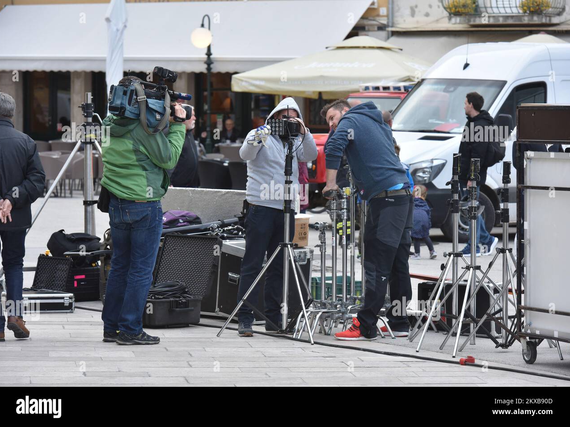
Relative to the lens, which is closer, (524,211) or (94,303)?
(524,211)

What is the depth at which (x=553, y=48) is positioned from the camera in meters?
27.2

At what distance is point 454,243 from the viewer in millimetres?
14563

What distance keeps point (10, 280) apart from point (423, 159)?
41.2 ft

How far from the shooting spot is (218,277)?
54.2 ft

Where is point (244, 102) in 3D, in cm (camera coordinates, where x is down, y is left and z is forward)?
(-288, 106, 5059)

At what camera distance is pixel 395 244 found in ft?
48.1

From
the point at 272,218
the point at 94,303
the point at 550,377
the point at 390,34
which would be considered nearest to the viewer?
the point at 550,377

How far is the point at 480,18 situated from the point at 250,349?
30146 millimetres

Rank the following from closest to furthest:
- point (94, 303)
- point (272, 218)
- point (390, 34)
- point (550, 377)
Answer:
point (550, 377) → point (272, 218) → point (94, 303) → point (390, 34)

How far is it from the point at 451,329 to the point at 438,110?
13945mm

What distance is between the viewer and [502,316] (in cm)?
1447

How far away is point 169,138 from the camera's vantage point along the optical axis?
45.5 ft

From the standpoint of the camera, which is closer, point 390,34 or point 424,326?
point 424,326

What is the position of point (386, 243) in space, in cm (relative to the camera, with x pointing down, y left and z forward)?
(23, -76, 1461)

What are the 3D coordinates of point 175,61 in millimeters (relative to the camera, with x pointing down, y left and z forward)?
(-3451, 2473, 44218)

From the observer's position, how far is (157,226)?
45.4ft

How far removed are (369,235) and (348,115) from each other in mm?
926

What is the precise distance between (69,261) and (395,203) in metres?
4.39

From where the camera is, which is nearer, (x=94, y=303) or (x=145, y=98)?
(x=145, y=98)

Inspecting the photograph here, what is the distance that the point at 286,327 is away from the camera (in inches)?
600

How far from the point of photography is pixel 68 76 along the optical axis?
174 feet

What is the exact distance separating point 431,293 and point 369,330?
3.38 feet
